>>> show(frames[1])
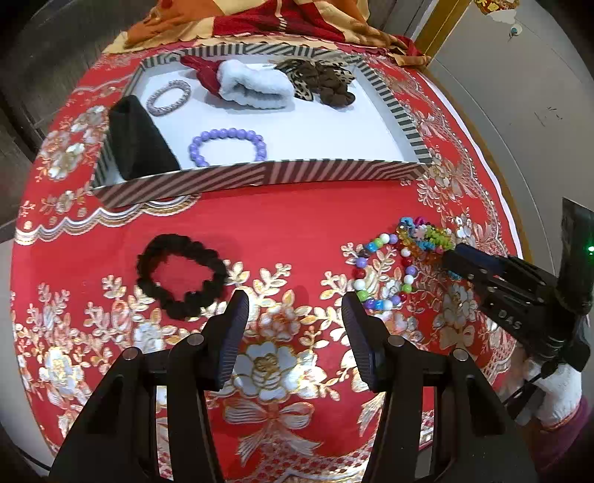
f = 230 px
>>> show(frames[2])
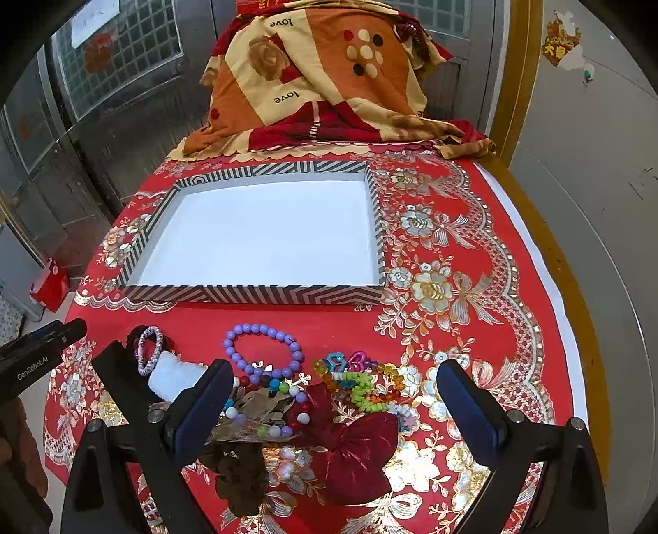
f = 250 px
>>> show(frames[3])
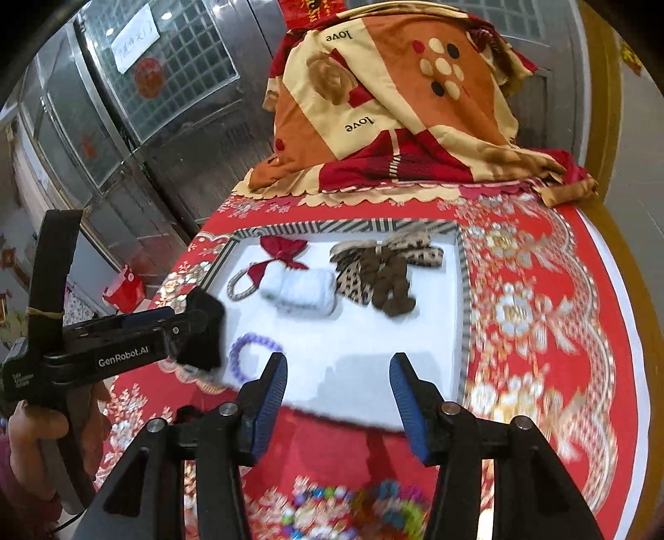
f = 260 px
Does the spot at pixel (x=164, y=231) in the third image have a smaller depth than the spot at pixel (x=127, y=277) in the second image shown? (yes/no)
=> no
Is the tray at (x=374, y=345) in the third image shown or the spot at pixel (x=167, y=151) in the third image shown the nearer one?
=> the tray at (x=374, y=345) in the third image shown
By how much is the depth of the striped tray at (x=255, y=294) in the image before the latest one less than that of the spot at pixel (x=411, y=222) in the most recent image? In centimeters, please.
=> 5.0cm
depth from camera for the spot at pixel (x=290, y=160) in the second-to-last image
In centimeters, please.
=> about 42.6cm
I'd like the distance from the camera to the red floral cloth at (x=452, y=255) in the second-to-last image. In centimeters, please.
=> about 28.6cm
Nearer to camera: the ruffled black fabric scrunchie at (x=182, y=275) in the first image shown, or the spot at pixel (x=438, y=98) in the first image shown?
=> the ruffled black fabric scrunchie at (x=182, y=275) in the first image shown
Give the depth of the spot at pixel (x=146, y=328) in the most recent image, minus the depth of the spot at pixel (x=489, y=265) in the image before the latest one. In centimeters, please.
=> -14.9cm
